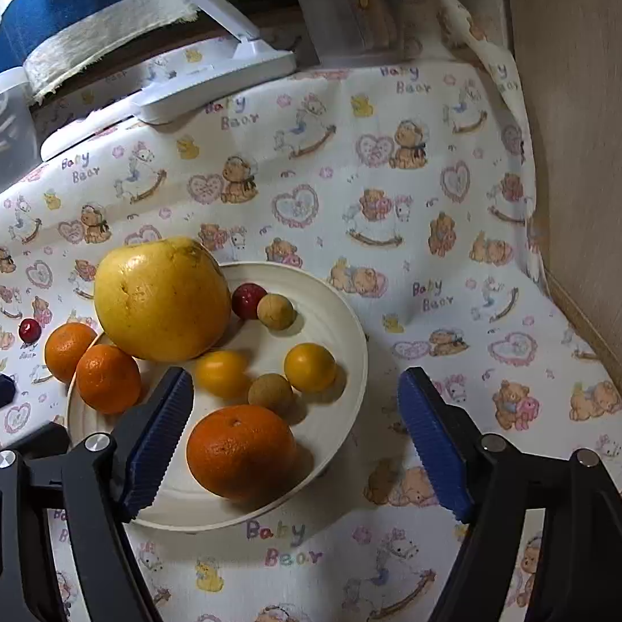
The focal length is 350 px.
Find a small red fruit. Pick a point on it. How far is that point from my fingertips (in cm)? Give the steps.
Where the fingertips would meet: at (299, 376), depth ≈ 12.9 cm
Small red fruit: at (246, 297), depth ≈ 24.3 cm
Forward = object depth - fingertip depth = 24.3 - 12.9 = 11.4 cm
Right of the fingertips ≈ -3.6 cm
Down from the fingertips ≈ -2.4 cm
Distance = √(forward² + right² + down²) = √(11.4² + (-3.6)² + (-2.4)²) = 12.2 cm
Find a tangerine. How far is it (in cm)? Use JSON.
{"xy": [240, 452], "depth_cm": 13.2}
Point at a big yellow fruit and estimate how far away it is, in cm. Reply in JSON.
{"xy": [160, 297], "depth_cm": 18.5}
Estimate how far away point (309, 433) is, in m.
0.17
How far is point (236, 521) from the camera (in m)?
0.12
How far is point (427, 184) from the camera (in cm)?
24.3
